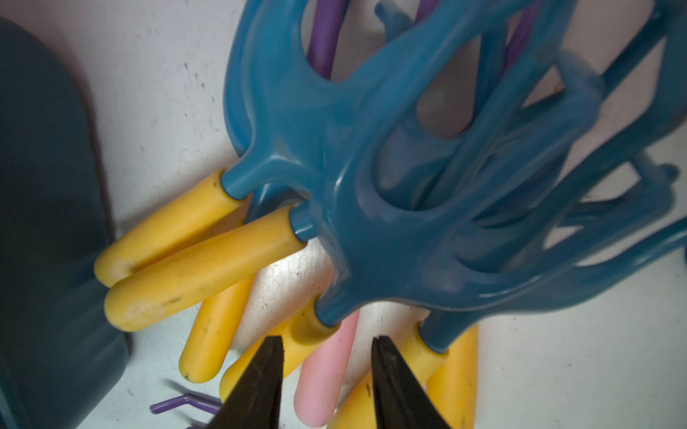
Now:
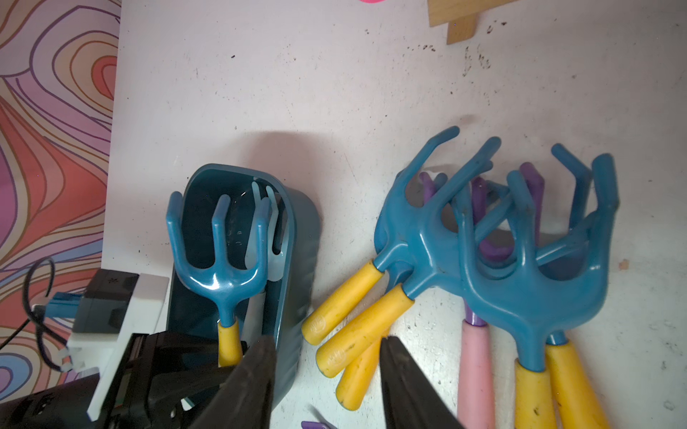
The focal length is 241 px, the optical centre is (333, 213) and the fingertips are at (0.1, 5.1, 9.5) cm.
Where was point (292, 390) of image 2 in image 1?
[133, 368]
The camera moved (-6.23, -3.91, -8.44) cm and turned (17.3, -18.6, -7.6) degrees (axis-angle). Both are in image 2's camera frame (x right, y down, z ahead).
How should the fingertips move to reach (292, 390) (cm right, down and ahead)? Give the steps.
In image 1: (133, 368)
Lens distortion: small
With the camera's turn undone = (133, 368) rotated by (-17.3, 18.6, 7.6) degrees = (189, 418)
Shift in x = 189 - 292 = -103 px
Pixels from centre = 189 - 333 = -144 px
Depth = (focal length * move right - pixels from centre * move ahead) / shift = (241 * (-6.23) - (-144) * (-8.44)) / (-103) = (-1501.43 - 1215.36) / (-103) = -2716.79 / (-103) = 26.4 cm
Right of the camera ~ -4.5 cm
Down from the camera ~ 18.1 cm
From the fingertips = (right, down, depth) - fingertips = (-4.5, 18.1, 26.4) - (0.1, 5.1, 9.5) = (-4.6, 13.0, 16.9) cm
Would the fingertips close on that exact spot? no
